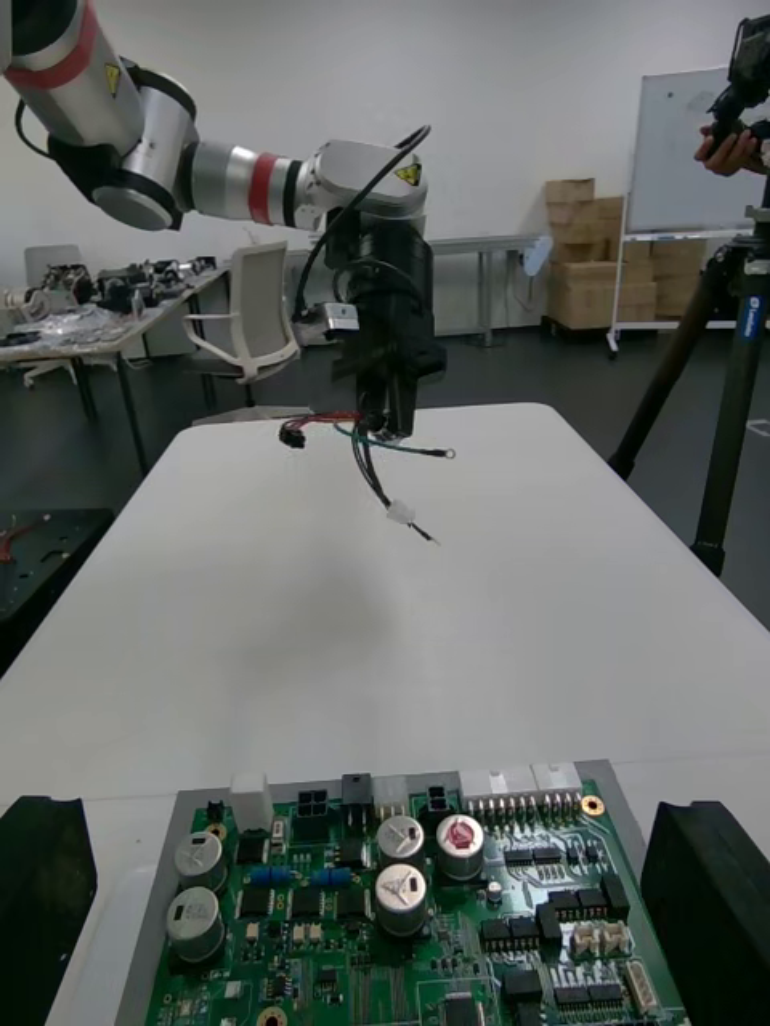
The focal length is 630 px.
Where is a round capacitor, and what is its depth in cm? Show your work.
Pixel: (400, 895)
Edges: (376, 900), (425, 900)
Size in the image = 425 - 376 = 49 px
Real size ≈ 1.7 cm
Depth = focal length * real size / size in the image = 630 * 1.7 / 49 = 21.9 cm
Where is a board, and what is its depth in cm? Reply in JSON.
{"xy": [666, 183], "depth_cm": 412.3}
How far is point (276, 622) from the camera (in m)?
0.634
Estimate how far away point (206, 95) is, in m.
4.274
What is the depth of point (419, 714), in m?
0.510
